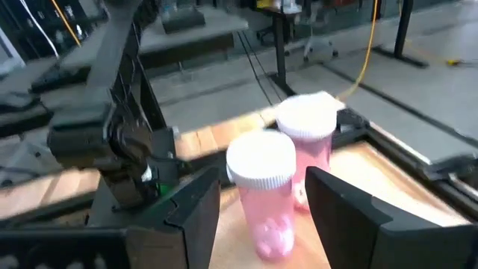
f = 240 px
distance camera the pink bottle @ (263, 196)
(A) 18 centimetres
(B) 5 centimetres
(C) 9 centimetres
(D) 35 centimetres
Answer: (C)
